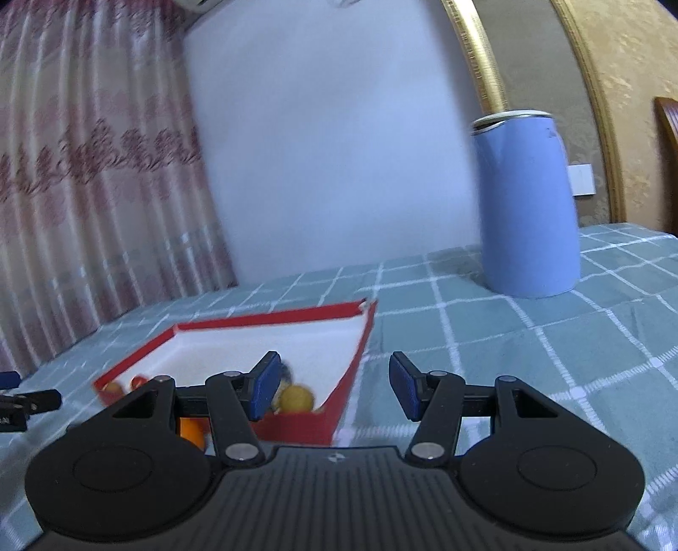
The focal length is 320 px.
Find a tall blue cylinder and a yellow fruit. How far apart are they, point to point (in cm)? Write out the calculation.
Tall blue cylinder: at (528, 213), depth ≈ 31.5 cm
Yellow fruit: at (297, 399), depth ≈ 23.3 cm
Offset in the image plane ≈ 30.6 cm
Depth offset = 31.5 - 23.3 = 8.2 cm
Straight-line distance = √(offset in the image plane² + depth offset²) = √(30.6² + 8.2²) = 31.7 cm
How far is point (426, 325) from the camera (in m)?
0.348
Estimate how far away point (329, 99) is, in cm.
102.1
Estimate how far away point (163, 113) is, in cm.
117.5
